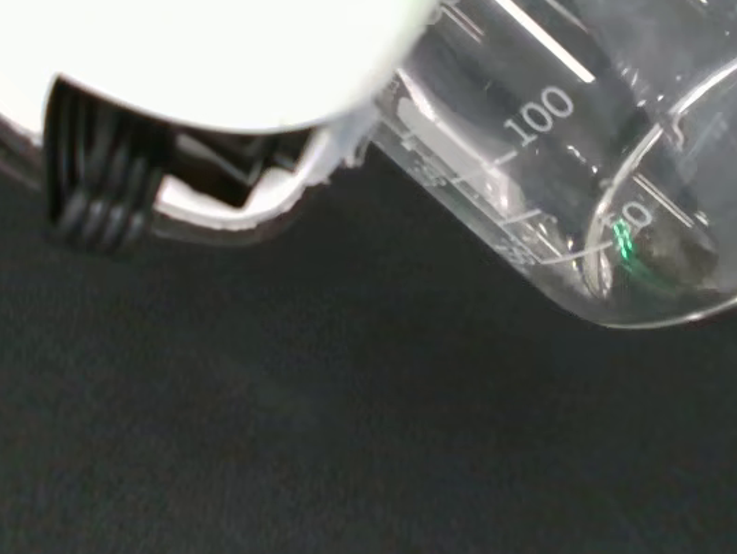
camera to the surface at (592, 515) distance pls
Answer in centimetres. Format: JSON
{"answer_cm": 24.5}

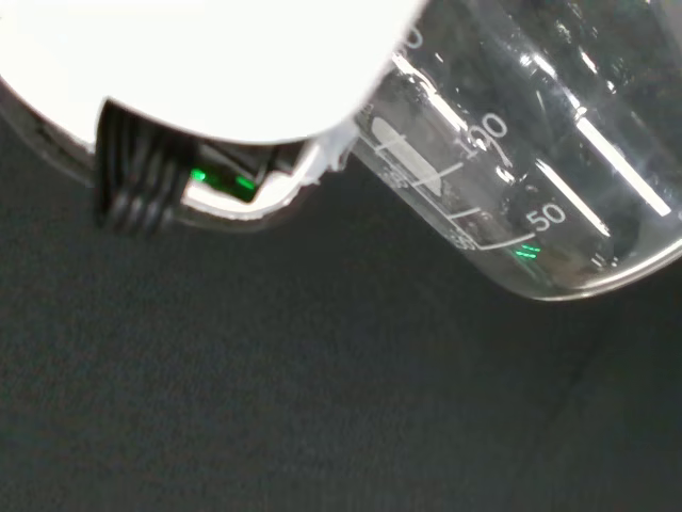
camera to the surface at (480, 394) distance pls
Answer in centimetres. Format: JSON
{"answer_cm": 33.6}

